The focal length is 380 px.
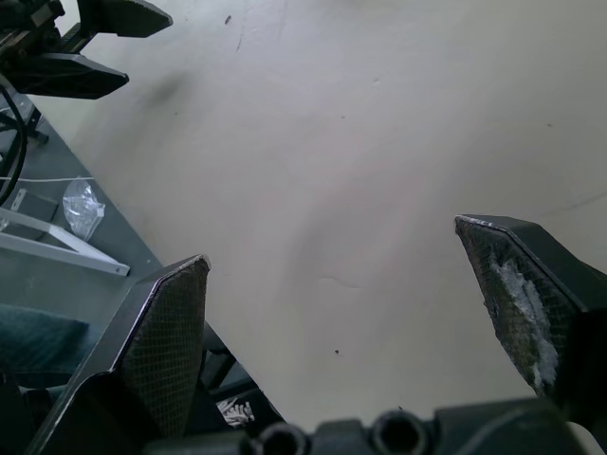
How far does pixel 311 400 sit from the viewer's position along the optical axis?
5.23 inches

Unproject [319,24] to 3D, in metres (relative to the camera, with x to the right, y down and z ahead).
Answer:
(0.011, -0.111, 0.203)

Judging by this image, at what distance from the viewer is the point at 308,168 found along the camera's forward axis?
0.563ft

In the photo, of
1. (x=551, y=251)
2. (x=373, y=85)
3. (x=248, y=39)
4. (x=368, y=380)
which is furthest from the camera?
(x=248, y=39)

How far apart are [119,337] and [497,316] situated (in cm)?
7.8

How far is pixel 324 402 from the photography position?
0.130 meters

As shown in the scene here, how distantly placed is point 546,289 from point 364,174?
100 millimetres

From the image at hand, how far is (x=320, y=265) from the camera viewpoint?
15.2 cm

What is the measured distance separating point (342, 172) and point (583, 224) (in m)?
0.087

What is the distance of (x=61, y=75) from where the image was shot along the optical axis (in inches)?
9.41

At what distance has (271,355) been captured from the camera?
5.77 inches

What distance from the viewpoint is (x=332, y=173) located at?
6.48 inches

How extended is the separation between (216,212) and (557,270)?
0.499 ft

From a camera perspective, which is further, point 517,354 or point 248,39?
point 248,39

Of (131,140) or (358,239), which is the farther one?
(131,140)

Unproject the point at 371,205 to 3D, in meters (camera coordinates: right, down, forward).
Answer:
(0.029, -0.009, 0.151)

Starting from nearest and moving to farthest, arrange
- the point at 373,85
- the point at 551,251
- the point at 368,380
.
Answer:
the point at 551,251
the point at 368,380
the point at 373,85

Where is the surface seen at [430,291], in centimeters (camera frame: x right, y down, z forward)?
(4.4, 2.2, 12.5)

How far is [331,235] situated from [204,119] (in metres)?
0.117

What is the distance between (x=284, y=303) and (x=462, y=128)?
0.099m

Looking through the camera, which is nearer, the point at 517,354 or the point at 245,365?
the point at 517,354

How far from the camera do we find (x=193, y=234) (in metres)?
0.191

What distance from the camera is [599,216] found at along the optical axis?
0.374 ft
